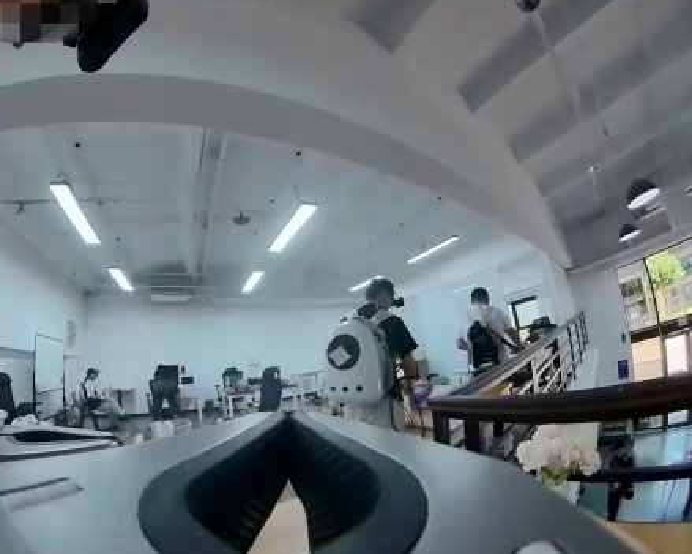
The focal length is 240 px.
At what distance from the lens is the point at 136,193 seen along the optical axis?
2.24 metres

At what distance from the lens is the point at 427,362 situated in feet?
17.43

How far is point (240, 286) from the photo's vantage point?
17.788 feet

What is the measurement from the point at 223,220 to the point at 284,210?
3.435 feet

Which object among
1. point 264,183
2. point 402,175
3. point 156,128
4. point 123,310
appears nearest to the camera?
point 402,175

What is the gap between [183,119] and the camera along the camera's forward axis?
67.7cm

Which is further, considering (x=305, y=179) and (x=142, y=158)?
(x=305, y=179)

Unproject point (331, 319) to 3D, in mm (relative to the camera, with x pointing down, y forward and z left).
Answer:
(1193, 6618, 378)

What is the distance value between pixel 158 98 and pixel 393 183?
11.766 ft

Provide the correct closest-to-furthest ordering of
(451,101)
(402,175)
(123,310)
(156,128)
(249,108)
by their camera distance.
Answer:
(249,108) < (402,175) < (156,128) < (451,101) < (123,310)

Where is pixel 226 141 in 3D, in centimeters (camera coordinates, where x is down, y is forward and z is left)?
(-140.3, 202.8, 114.1)

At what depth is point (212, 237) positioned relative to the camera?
3948 millimetres

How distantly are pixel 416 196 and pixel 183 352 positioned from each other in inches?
230.77

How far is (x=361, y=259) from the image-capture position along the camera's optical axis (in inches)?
256.77

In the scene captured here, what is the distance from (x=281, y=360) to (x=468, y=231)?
528.2 cm

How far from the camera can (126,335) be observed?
3.83m

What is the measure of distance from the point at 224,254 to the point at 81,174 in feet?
10.57

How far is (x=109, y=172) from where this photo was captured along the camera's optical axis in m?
1.79

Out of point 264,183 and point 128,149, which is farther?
point 264,183

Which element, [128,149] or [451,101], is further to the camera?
[451,101]

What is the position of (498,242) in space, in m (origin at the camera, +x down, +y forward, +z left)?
(-0.710, 4.638, -3.111)

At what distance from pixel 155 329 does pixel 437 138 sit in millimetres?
6037

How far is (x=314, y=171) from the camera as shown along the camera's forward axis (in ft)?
10.21
